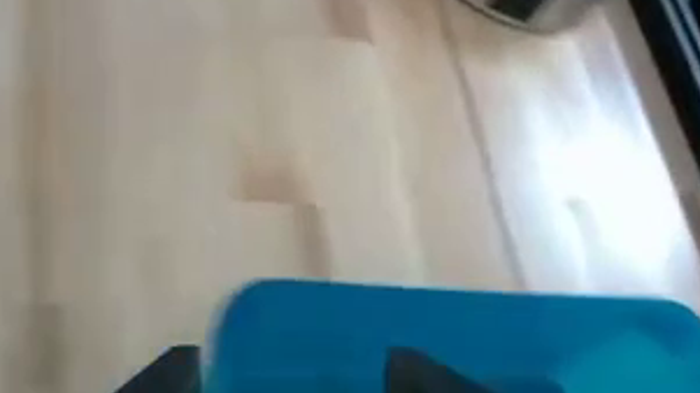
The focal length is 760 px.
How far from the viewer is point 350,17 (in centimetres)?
39.7

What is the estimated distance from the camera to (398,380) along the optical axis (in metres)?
0.101

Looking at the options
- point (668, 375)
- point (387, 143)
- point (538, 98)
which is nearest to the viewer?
point (668, 375)

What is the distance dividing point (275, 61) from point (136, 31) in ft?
0.218

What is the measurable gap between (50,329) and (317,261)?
0.112m

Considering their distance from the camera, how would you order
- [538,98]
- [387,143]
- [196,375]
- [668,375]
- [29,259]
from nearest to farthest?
[196,375] → [29,259] → [668,375] → [387,143] → [538,98]

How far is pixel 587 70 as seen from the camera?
451 millimetres

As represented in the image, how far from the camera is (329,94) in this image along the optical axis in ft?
1.200

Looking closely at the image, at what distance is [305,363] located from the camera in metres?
0.276

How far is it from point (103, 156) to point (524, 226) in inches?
7.78

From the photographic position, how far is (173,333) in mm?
274

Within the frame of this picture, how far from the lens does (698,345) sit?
0.285 metres

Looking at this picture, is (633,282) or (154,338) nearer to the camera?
(154,338)

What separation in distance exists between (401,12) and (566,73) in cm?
10.0

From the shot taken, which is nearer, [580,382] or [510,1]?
[580,382]

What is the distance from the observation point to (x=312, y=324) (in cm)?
25.0

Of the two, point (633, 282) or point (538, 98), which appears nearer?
point (633, 282)

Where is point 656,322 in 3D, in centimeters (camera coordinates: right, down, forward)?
(11.0, 4.6, 28.9)

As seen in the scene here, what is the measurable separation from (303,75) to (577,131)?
0.504 ft

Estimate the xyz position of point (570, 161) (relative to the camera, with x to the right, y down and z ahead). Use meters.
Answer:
(0.110, -0.017, 0.408)

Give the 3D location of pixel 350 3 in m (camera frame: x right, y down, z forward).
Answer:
(-0.002, -0.099, 0.403)

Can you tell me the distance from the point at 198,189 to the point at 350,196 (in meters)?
0.069

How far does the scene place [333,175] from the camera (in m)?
0.342
